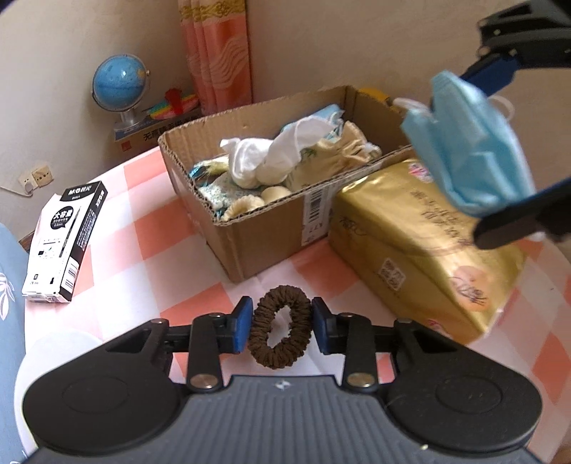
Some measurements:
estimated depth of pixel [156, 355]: 0.07 m
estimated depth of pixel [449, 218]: 0.15 m
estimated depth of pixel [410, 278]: 0.14 m
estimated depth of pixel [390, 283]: 0.16 m
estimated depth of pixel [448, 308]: 0.12 m
